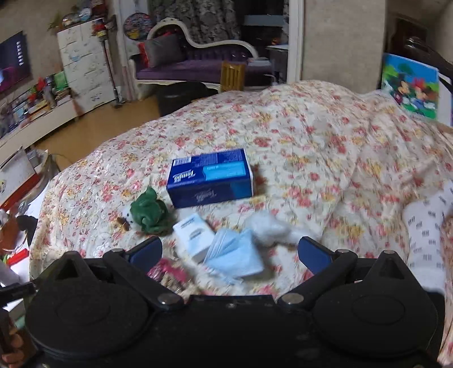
**Does the width of the green plush exceed 4.9 cm?**
Yes

**What's the camera depth reading for the green plush? Give it in cm. Round it. Digits only.**
33

**For the floral bedspread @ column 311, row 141 and the tissue box, which is farther from the camera?**
floral bedspread

